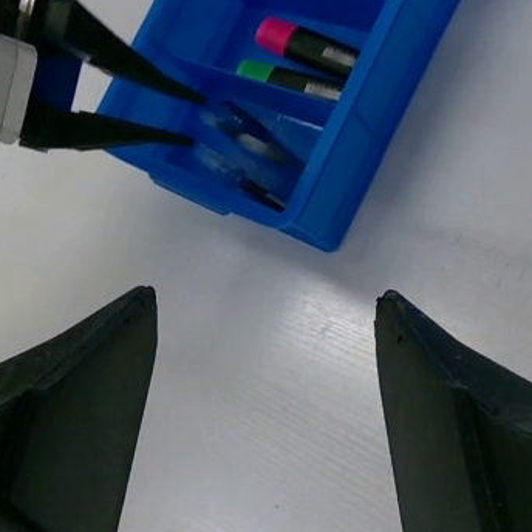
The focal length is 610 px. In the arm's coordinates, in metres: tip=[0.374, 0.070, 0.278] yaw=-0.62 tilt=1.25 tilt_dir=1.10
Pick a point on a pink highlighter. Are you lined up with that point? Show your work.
Pink highlighter: at (285, 39)
Spot straight below the gripper: (462, 387)
Offset right in the picture: about -0.107 m
Offset up in the picture: about 0.267 m
Picture right, in the arm's axes = (cos(yaw), sin(yaw)) = (cos(-0.62), sin(-0.62)) = (0.814, -0.581)
Picture up, in the arm's axes = (-sin(yaw), cos(yaw)) = (0.581, 0.814)
Move = offset right * picture right + offset up * picture up = -0.107 * (0.814, -0.581) + 0.267 * (0.581, 0.814) = (0.068, 0.280) m
Target = tip + move = (0.374, 0.070) + (0.068, 0.280) = (0.442, 0.350) m
Distance to move = sqrt(0.068^2 + 0.280^2) = 0.288 m
Lined up (within 0.02 m)? 0.288 >= 0.02, so no
